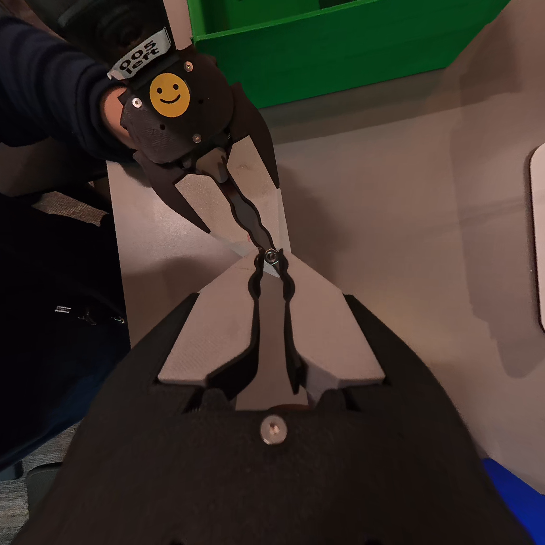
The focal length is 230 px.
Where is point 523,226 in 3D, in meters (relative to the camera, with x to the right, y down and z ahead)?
(0.282, -0.052, 0.256)

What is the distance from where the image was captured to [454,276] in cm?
26.0

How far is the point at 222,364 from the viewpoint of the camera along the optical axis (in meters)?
0.067

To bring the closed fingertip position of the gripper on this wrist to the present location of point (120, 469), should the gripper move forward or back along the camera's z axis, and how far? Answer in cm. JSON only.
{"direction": "back", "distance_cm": 10.9}

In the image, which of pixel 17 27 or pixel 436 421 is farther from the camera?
pixel 17 27

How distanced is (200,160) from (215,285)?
12.4 cm

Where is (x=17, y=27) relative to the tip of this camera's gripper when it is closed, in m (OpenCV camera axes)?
(-0.253, -0.230, 0.075)

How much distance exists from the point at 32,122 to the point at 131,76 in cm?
24.0

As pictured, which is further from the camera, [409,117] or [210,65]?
[409,117]

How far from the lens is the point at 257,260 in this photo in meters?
0.123

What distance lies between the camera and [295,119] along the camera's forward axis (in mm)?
279

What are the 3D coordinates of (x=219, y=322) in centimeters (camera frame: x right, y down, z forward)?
(-1.9, 1.8, 8.2)

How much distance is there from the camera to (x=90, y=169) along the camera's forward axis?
1.177ft

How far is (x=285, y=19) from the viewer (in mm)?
179

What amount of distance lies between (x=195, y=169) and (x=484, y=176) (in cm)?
31.5

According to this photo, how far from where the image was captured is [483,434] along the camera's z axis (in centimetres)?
25.2

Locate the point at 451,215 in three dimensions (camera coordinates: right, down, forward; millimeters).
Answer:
(205, -66, 262)

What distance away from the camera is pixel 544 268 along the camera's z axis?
0.819 ft

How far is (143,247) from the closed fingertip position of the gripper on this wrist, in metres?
0.211

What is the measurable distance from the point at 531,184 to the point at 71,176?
2.027ft

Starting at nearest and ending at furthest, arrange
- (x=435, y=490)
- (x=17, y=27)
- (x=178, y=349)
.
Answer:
(x=435, y=490) < (x=178, y=349) < (x=17, y=27)

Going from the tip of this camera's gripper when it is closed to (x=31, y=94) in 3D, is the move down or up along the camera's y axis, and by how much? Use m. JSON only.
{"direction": "up", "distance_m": 0.168}

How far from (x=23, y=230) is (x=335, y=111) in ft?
1.330

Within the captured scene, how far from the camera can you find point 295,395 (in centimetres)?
26.6

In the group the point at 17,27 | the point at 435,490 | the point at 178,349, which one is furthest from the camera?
the point at 17,27

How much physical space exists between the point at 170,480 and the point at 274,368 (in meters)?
0.241
